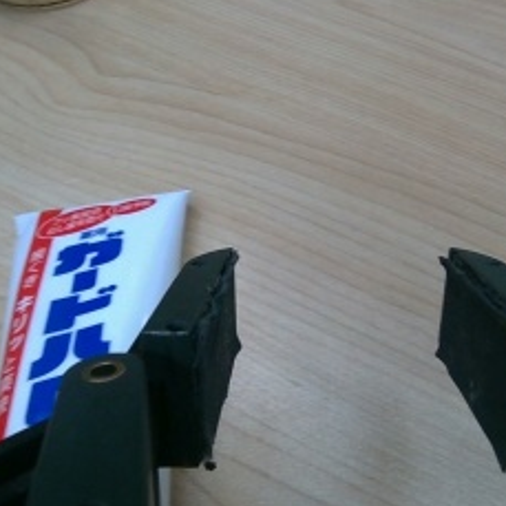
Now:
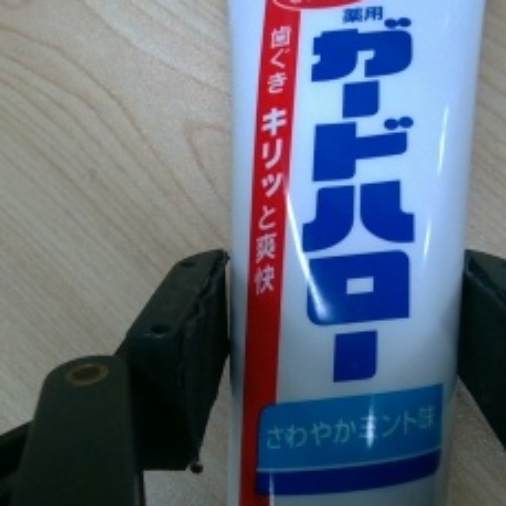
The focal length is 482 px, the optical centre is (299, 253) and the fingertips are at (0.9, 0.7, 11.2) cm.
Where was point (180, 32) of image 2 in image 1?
out of view
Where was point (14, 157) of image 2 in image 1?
out of view
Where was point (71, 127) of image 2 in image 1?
out of view
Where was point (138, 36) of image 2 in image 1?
out of view
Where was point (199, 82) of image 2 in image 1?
[0, 297]
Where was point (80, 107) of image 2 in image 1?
out of view
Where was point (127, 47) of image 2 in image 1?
out of view
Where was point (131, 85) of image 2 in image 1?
out of view
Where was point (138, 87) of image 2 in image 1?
out of view
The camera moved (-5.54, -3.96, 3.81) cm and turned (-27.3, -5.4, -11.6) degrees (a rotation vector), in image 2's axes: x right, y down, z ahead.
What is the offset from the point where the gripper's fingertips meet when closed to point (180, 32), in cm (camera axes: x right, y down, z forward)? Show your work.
In image 1: out of view, so can't triangulate
Estimated depth ≈ 11.8 cm
Right of the camera = (x - centre x) * depth / focal length = (180 - 299) * 11.8 / 482 = -2.9 cm
Down from the camera = (y - centre y) * depth / focal length = (32 - 253) * 11.8 / 482 = -5.4 cm
Offset = (right, down, depth) - fingertips = (-2.9, -5.4, 11.8) - (0.9, 0.7, 11.2) = (-3.8, -6.1, 0.6) cm
Is that point where the fingertips would close? no
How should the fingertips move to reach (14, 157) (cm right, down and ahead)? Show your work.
In image 1: out of view, so can't triangulate
Estimated depth ≈ 11.8 cm
Right of the camera = (x - centre x) * depth / focal length = (14 - 299) * 11.8 / 482 = -7.0 cm
Down from the camera = (y - centre y) * depth / focal length = (157 - 253) * 11.8 / 482 = -2.4 cm
Offset = (right, down, depth) - fingertips = (-7.0, -2.4, 11.8) - (0.9, 0.7, 11.2) = (-7.9, -3.1, 0.6) cm
Is that point where the fingertips would close? no
